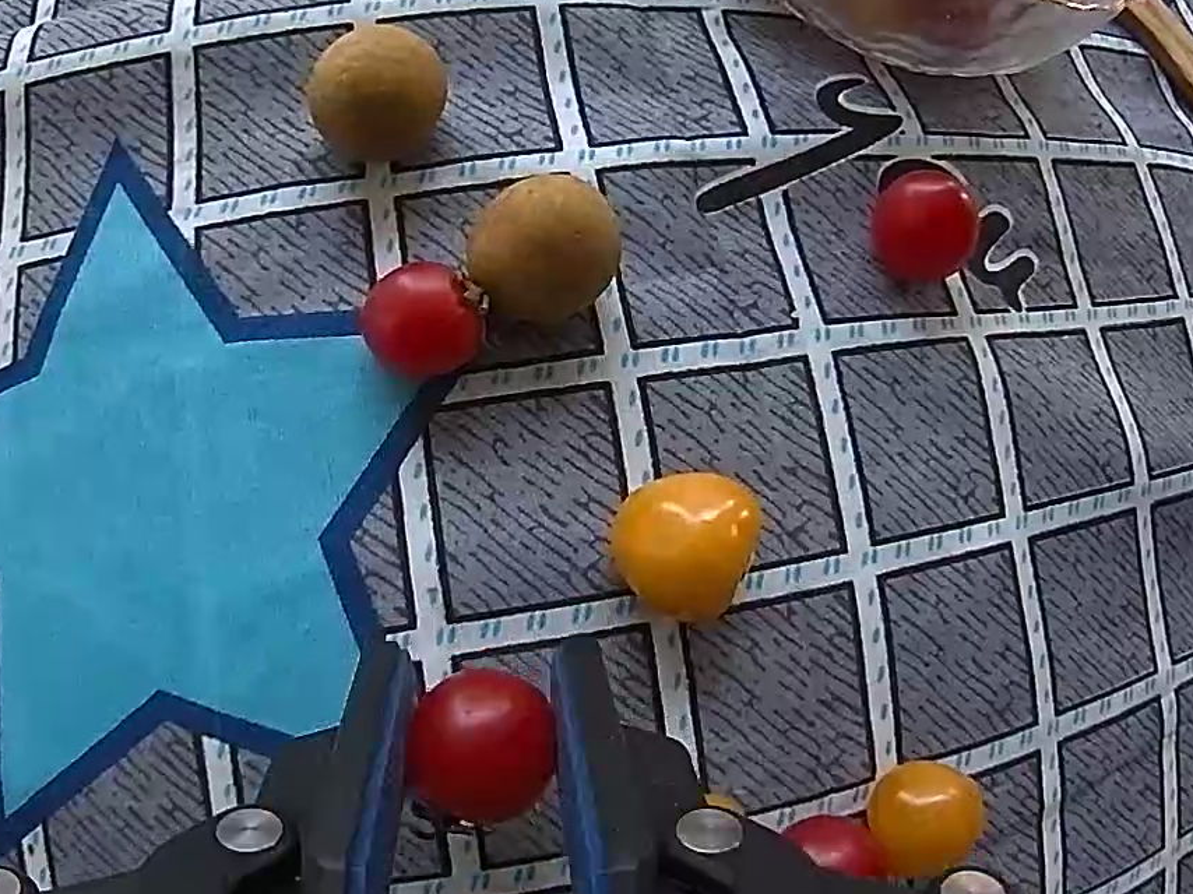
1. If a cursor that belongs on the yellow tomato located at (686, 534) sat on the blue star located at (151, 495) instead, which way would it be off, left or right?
left
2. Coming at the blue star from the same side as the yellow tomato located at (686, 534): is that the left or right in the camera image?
right
